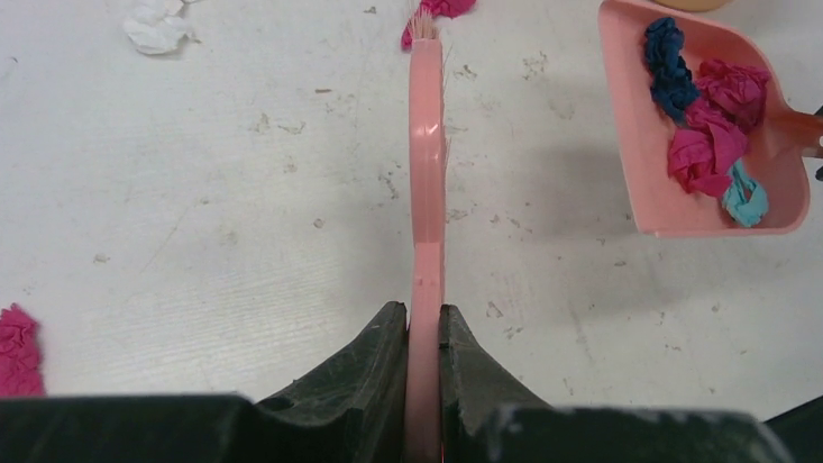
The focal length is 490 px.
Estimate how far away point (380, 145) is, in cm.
37.7
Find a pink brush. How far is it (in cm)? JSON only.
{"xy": [428, 142], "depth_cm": 14.3}
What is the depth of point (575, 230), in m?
0.401
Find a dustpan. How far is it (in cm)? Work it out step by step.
Pixel: (673, 212)
Endpoints: (605, 69), (805, 216)
Span in the image = √((805 − 605)² + (216 − 69)²) = 248 px
Actual span ≈ 14.5 cm
Depth = focal length × actual span ÷ span in the image = 490 × 14.5 ÷ 248 = 28.6 cm
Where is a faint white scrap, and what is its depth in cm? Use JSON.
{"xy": [157, 27], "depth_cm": 35.1}
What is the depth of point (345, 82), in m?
0.385
